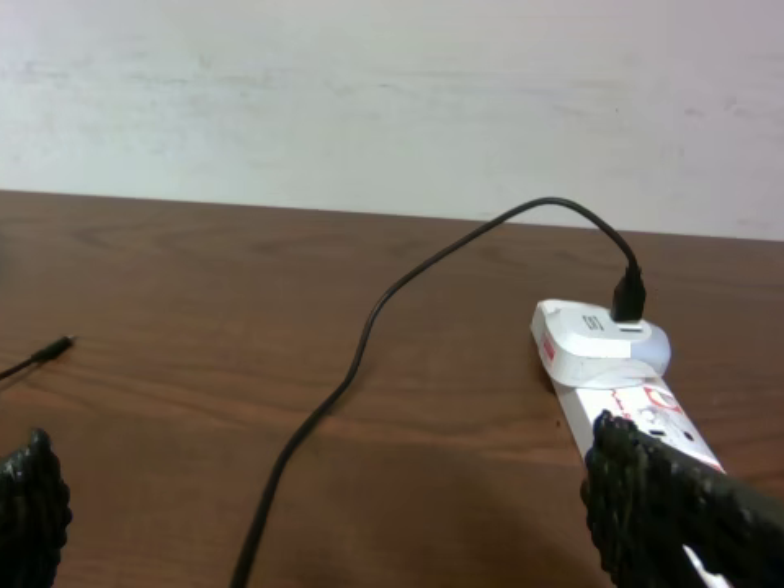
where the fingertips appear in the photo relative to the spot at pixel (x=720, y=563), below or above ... above
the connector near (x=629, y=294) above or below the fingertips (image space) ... above
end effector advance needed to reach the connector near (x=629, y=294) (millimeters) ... 219
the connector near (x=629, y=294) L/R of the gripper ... right
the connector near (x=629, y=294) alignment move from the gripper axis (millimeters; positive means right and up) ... (190, -63)
